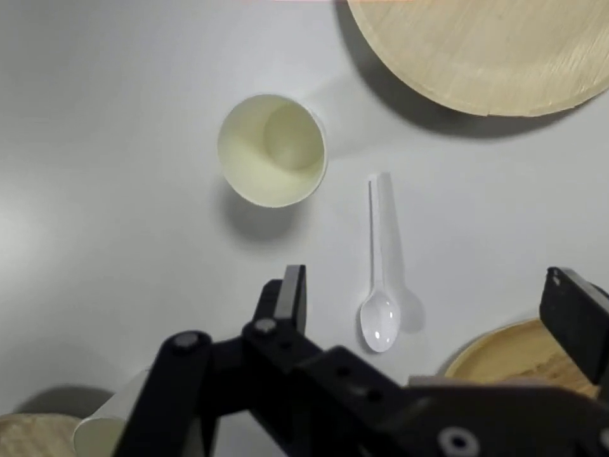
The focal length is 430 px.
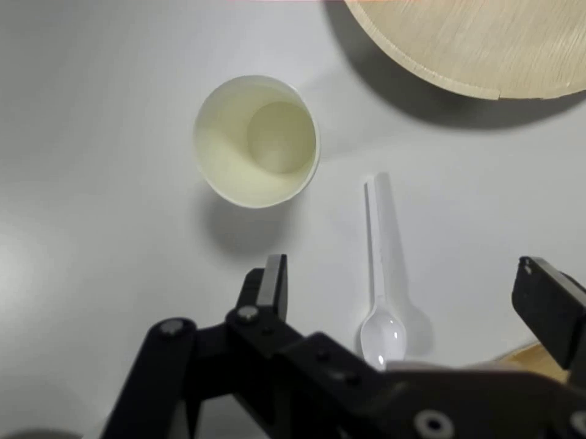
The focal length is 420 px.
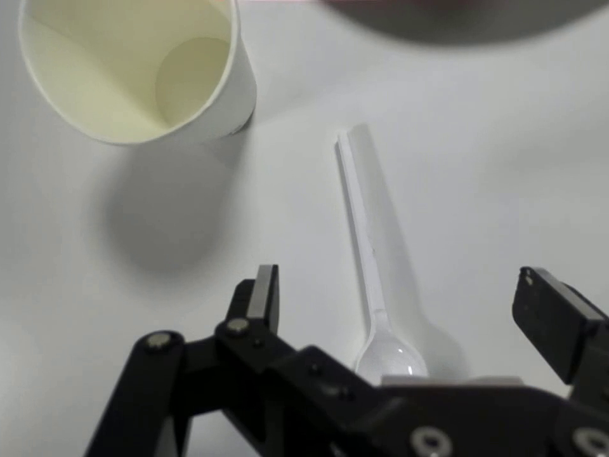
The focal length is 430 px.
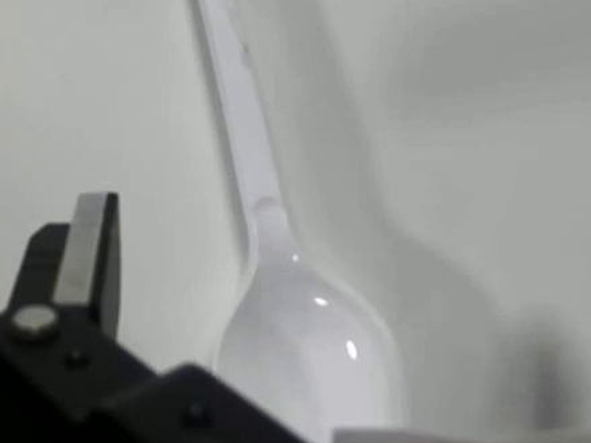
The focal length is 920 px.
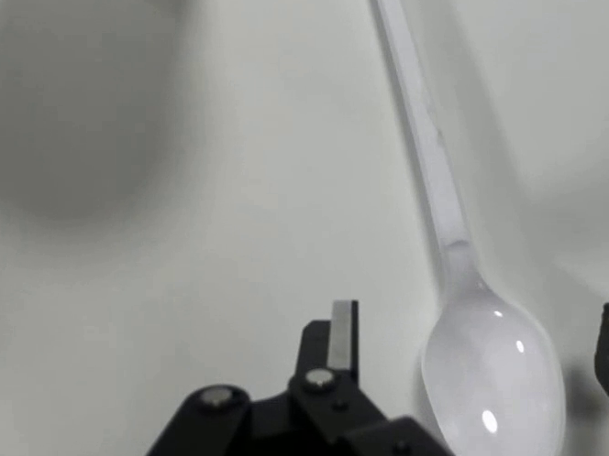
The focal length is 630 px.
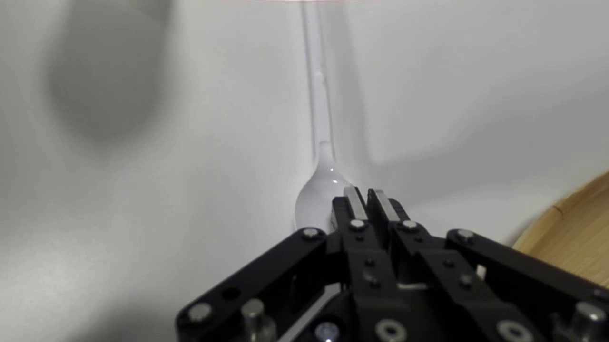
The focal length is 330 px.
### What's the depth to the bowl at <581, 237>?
0.160 metres

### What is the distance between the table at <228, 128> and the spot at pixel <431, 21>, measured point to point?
0.118 metres

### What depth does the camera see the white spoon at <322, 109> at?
0.174 metres

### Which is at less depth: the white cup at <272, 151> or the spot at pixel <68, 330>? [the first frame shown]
the white cup at <272, 151>

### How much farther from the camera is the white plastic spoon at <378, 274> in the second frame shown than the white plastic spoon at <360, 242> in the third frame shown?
0.107 metres

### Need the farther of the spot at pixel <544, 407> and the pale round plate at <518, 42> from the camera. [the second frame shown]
the pale round plate at <518, 42>

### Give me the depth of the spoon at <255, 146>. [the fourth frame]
0.197 metres

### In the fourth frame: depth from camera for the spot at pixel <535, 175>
0.199 metres

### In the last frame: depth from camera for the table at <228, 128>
0.182 metres

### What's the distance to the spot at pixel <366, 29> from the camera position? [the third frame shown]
0.225 metres

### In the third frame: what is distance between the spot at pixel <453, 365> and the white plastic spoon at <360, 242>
0.083 metres

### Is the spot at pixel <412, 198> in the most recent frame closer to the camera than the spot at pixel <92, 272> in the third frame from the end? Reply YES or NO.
NO

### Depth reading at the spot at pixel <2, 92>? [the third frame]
0.247 metres

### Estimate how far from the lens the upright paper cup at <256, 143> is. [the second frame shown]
0.329 metres

